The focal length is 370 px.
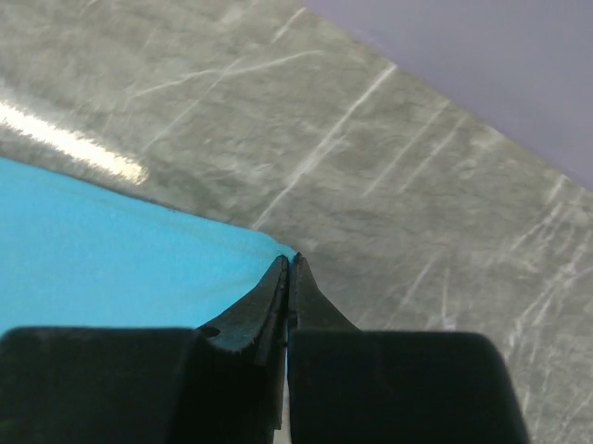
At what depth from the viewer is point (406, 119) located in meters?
0.245

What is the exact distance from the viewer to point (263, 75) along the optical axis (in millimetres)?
221

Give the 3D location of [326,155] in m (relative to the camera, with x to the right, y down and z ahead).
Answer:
(0.015, -0.041, 0.233)

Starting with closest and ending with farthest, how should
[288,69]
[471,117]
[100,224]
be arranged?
[100,224] < [288,69] < [471,117]

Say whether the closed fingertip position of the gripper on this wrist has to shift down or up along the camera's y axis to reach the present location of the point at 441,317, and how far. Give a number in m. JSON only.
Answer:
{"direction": "down", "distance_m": 0.052}

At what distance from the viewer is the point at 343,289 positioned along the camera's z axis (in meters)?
0.241

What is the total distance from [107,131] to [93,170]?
0.076 feet

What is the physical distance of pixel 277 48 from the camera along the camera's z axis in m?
0.222

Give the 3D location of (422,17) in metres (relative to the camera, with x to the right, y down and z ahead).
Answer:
(0.075, -0.128, 0.227)

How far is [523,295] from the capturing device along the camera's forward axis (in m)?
0.276

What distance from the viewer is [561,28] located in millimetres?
253

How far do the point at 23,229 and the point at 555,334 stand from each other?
374 mm

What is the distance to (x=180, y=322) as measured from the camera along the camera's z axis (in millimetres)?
220

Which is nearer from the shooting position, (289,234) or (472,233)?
(289,234)

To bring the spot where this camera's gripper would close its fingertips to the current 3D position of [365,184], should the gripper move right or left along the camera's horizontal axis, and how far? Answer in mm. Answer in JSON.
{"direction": "right", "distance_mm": 46}

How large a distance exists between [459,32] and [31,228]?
285 mm

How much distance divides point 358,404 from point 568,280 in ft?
1.082

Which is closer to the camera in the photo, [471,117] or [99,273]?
[99,273]

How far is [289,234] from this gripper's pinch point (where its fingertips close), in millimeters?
82

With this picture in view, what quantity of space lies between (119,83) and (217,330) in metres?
0.182

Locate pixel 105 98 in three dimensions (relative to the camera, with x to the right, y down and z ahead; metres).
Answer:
(-0.110, -0.068, 0.201)

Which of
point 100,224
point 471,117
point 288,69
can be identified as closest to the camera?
point 100,224

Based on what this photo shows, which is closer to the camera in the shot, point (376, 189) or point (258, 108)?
point (258, 108)

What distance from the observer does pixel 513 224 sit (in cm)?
27.0

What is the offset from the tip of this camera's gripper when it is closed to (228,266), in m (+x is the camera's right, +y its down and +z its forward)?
(-0.040, 0.010, 0.070)

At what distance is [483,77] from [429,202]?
3.66 inches

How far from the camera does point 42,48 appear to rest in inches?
7.58
